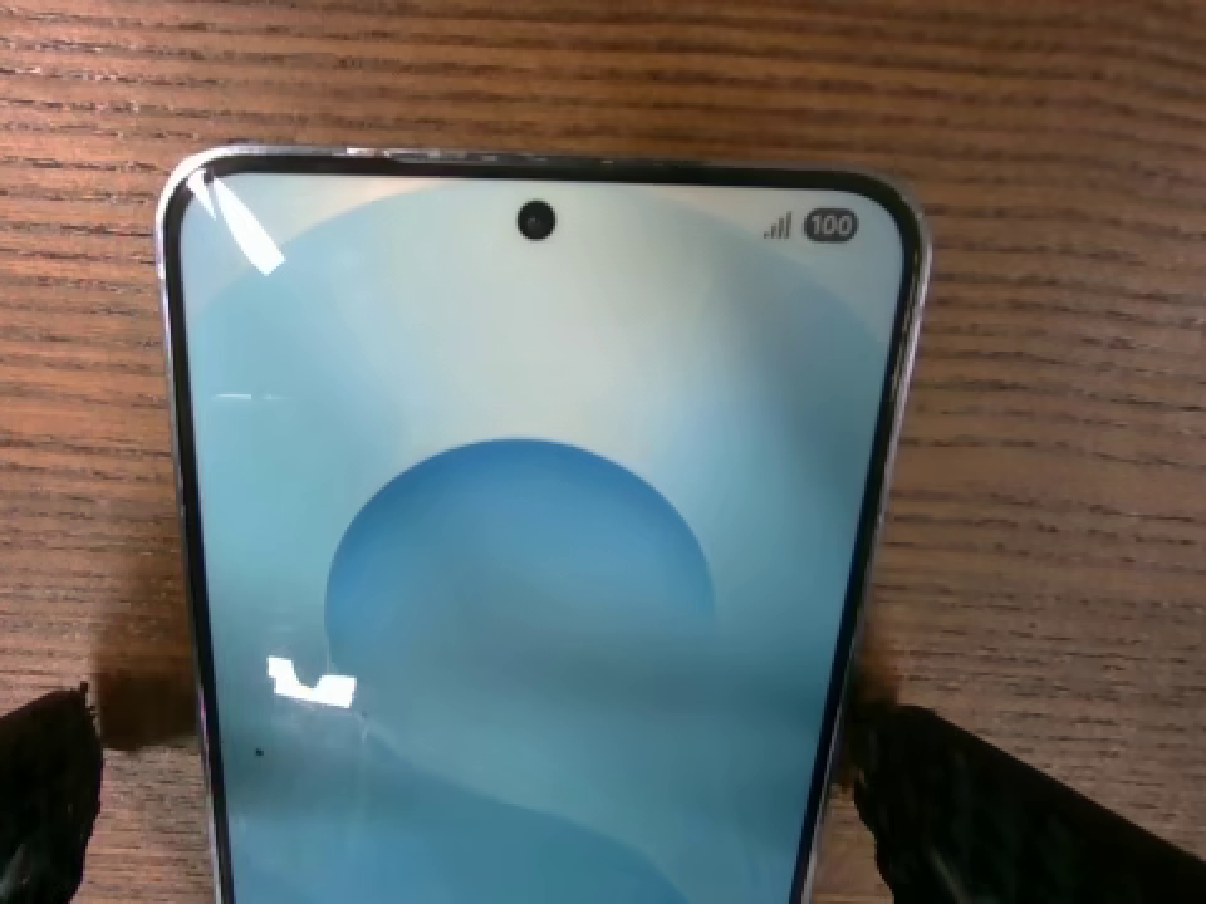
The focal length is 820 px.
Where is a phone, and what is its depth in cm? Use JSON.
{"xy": [538, 365], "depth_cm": 8.0}
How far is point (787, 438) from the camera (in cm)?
8.2
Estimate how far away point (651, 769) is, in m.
0.095
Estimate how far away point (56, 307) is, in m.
0.086
